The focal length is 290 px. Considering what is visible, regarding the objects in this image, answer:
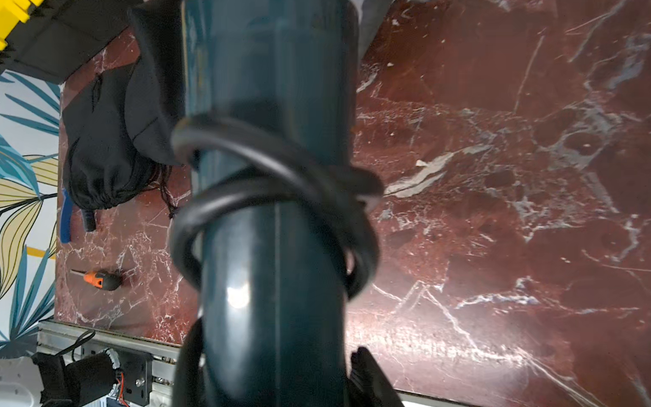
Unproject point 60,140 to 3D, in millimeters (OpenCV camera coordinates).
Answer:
(-616, -136, 586)

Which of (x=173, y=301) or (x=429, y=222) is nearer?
(x=429, y=222)

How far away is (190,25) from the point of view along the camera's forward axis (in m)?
0.06

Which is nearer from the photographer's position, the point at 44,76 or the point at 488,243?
the point at 488,243

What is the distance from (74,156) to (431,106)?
19.04 inches

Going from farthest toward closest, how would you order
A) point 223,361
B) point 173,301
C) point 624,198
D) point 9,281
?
point 9,281 > point 173,301 > point 624,198 > point 223,361

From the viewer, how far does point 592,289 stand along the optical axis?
0.781ft

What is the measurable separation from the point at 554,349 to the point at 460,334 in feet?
0.20

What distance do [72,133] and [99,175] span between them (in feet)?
0.42

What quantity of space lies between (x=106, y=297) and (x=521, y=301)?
609 millimetres

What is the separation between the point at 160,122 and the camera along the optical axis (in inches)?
13.34

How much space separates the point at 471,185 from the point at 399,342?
15.1 cm

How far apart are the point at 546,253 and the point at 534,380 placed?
3.65 inches

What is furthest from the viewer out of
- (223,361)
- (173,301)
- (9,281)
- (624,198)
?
(9,281)

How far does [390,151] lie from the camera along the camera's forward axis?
29.7 cm

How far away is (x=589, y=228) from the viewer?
0.24 m

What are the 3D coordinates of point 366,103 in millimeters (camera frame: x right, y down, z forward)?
(42, -99, 309)

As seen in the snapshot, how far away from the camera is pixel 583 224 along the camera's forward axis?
242 millimetres

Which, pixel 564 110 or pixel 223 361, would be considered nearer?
pixel 223 361

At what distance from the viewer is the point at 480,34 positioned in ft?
0.89

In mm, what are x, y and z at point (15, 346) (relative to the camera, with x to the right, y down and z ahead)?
(-675, 291, 542)

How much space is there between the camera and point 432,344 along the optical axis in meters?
0.28

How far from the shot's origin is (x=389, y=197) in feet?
0.97
